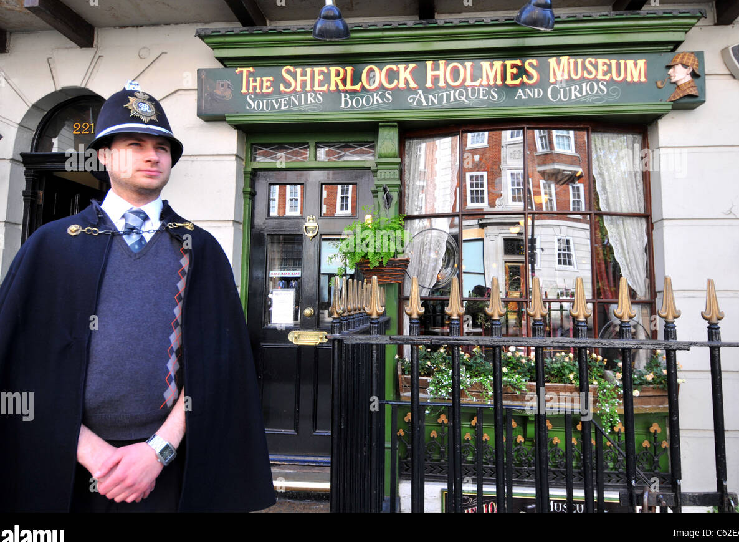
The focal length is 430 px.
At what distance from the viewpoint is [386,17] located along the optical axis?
16.3 ft

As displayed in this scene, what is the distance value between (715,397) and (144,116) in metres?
2.88

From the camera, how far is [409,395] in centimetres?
445

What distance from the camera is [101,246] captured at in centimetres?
185

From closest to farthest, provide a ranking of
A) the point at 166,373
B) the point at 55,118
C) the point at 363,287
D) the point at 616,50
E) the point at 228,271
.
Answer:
the point at 166,373 → the point at 228,271 → the point at 363,287 → the point at 616,50 → the point at 55,118

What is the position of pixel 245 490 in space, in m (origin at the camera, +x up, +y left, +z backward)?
(-0.99, 0.56, -1.94)

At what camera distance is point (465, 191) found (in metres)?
4.81

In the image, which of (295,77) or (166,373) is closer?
(166,373)

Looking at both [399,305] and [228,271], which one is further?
[399,305]

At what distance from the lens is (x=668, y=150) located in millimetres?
4460

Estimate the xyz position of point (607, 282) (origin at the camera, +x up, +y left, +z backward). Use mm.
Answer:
(-122, -2567, -4590)

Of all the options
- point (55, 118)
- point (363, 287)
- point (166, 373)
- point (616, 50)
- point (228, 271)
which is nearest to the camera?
point (166, 373)

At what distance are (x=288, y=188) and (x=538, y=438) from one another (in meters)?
4.00

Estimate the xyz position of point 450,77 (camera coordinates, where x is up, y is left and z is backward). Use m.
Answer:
(2.07, -0.87, -4.59)

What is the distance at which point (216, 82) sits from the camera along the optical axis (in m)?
4.82

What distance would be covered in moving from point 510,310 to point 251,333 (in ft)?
9.61

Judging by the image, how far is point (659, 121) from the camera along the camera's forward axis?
450 cm

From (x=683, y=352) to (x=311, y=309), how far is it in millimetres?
3895

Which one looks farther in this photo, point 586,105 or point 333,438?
point 586,105

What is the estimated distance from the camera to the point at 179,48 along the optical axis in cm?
510

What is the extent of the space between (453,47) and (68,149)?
4.86 meters

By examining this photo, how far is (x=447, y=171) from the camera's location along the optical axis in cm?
488

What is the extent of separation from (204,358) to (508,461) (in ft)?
5.66
